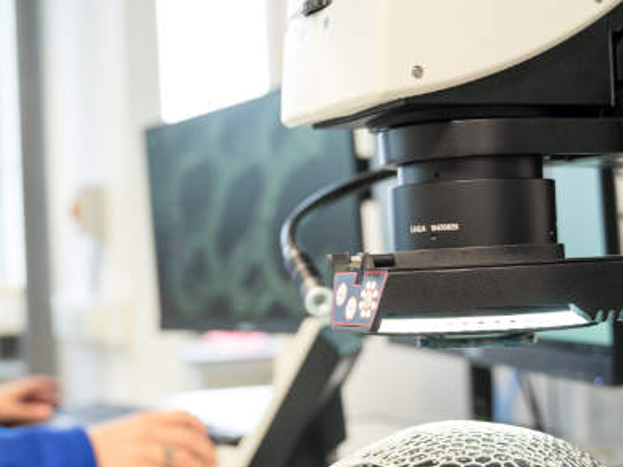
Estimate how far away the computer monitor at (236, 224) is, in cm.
131.5
